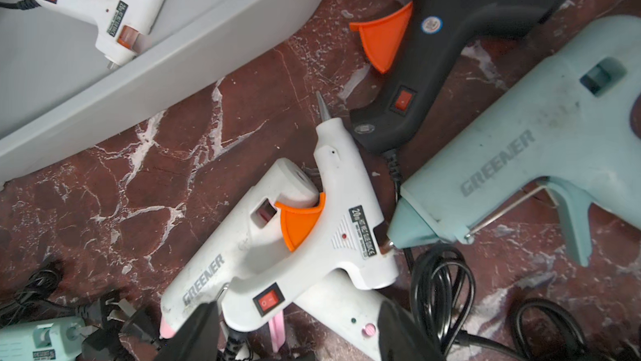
Towing the white hot melt glue gun near (109, 7) and the black glue gun near (459, 2) away from the lens together, is the white hot melt glue gun near (109, 7) the trailing one? no
Which of the image's two halves, left or right, should you print if you want the black glue gun near (459, 2) out of the print? left
If the picture loses rows of pixels from its top, does the black glue gun near (459, 2) outlast the small white gun near (327, 241)? no
Which is horizontally closer to the right edge of the image, the white hot melt glue gun near (109, 7) or the small white gun near (327, 241)? the small white gun
If this camera image were flipped horizontally twice, which side of the black glue gun near (459, 2) would the white hot melt glue gun near (109, 7) be on: right or left? left
